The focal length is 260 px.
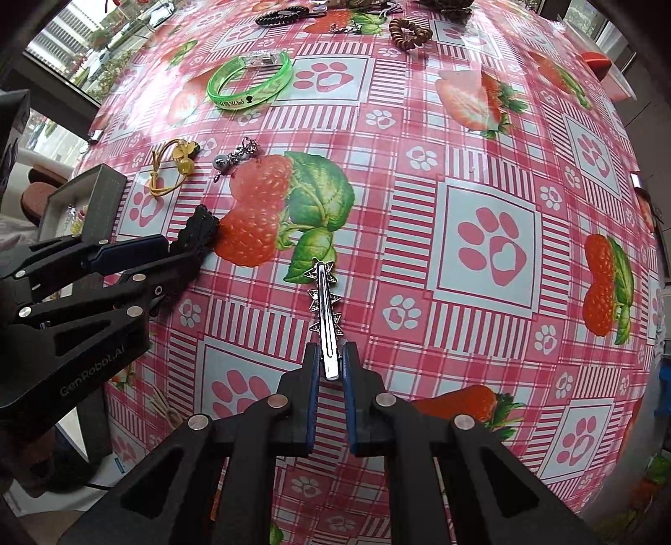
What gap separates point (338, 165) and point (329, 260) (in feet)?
0.200

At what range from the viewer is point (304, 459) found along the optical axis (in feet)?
0.439

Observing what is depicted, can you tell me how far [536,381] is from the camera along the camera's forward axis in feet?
0.373

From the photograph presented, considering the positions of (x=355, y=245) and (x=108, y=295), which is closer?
(x=108, y=295)

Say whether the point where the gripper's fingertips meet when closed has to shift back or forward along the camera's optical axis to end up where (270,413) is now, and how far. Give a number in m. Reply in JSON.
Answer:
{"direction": "back", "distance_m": 0.061}

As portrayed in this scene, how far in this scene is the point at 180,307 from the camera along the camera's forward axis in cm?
15.5

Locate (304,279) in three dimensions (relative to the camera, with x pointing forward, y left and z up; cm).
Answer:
(14.3, 1.3, 0.4)

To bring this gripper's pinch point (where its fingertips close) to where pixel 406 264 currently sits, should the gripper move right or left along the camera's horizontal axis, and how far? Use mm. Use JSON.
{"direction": "right", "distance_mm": 41}

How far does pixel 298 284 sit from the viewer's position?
14.3cm

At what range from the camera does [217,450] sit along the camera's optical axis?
0.059m

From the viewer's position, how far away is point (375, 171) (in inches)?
5.63

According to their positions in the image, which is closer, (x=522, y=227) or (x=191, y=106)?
(x=522, y=227)

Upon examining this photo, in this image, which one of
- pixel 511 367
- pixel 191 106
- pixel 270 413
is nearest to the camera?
pixel 270 413

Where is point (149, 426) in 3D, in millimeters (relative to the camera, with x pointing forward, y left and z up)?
(155, 152, -119)

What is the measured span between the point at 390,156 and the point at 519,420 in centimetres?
18.7

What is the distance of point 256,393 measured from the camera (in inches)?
5.59

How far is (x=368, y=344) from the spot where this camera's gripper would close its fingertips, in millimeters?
21

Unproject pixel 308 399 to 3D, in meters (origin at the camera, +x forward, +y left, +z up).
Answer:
(0.079, 0.006, -0.037)

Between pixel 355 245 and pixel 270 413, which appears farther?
pixel 355 245

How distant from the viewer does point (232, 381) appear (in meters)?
0.145

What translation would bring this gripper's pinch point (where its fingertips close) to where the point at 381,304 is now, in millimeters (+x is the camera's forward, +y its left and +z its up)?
(6, -27, 27)

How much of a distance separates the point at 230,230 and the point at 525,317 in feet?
0.627

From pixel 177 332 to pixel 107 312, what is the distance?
0.269 ft

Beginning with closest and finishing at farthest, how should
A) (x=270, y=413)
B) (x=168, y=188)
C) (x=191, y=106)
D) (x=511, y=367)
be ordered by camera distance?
(x=270, y=413), (x=511, y=367), (x=168, y=188), (x=191, y=106)

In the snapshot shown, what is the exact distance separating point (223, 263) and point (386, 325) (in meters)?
0.105

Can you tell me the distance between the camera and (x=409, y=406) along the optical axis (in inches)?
2.78

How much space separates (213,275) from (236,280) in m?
0.018
